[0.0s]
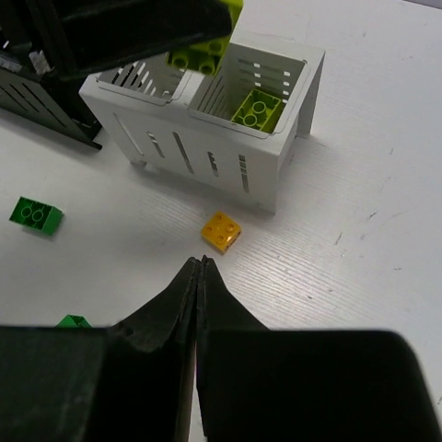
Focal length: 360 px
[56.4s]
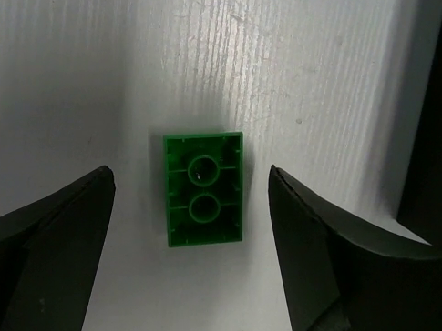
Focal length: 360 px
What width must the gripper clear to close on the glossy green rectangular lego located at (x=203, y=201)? 3.1 centimetres
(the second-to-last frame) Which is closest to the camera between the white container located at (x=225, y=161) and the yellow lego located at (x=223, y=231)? the white container
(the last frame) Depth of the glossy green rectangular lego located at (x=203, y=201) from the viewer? 15.0 centimetres
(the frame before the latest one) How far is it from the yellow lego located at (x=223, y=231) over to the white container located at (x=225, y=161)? 8.4 centimetres
